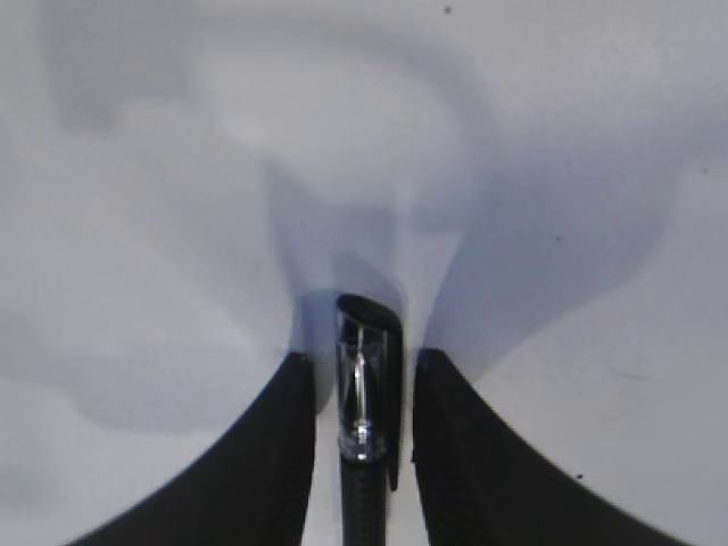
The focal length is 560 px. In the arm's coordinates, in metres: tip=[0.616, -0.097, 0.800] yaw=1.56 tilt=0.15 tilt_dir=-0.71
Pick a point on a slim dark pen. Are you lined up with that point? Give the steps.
Slim dark pen: at (370, 352)
Spot straight below the gripper: (360, 368)
Error right in the picture ≈ 0.002 m
Error up in the picture ≈ 0.012 m
Picture right, in the arm's axes = (cos(yaw), sin(yaw)) = (cos(1.56), sin(1.56)) = (0.011, 1.000)
Picture up, in the arm's axes = (-sin(yaw), cos(yaw)) = (-1.000, 0.011)
Move = error right × picture right + error up × picture up = 0.002 × (0.011, 1.000) + 0.012 × (-1.000, 0.011) = (-0.012, 0.002) m
Target = tip + move = (0.616, -0.097) + (-0.012, 0.002) = (0.604, -0.095) m
Length of the move = √((-0.012)² + 0.002²) = 0.012 m
Lined up (within 0.02 m)? 0.012 < 0.02, so yes
